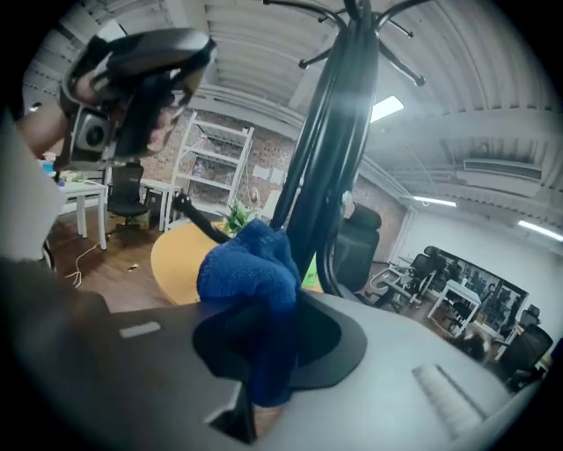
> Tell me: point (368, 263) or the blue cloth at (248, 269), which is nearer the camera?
The blue cloth at (248, 269).
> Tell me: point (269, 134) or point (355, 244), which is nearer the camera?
Point (355, 244).
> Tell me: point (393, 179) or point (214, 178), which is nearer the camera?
Point (214, 178).
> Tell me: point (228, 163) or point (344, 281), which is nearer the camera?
Point (344, 281).
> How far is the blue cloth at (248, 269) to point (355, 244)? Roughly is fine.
1.0 m.
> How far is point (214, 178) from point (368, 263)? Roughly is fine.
2.7 m.
